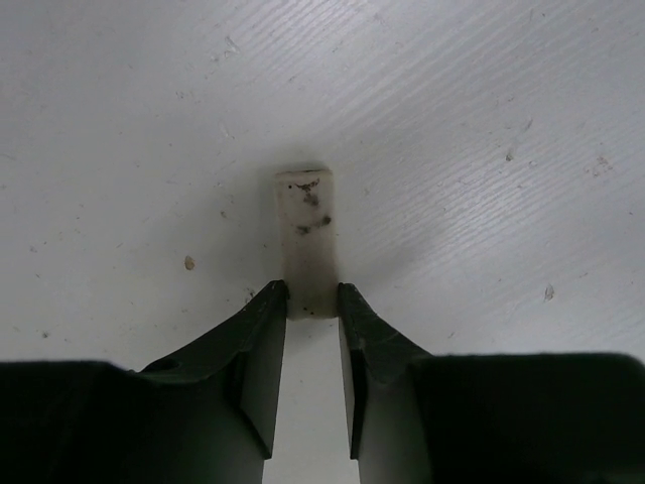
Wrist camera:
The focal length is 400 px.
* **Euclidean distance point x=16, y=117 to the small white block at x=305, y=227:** 10.3 centimeters
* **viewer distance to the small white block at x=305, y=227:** 13.4 centimeters
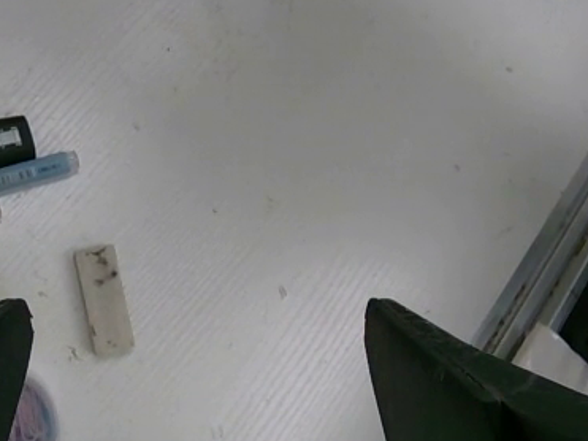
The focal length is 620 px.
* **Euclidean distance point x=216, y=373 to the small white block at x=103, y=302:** 7.3 centimeters
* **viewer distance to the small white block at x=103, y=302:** 30.3 centimeters
